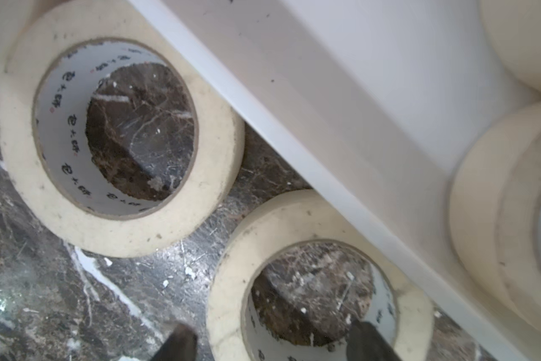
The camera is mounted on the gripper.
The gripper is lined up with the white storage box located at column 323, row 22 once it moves 2.7cm to the right and 8.9cm up.
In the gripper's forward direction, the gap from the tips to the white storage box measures 11.7cm.
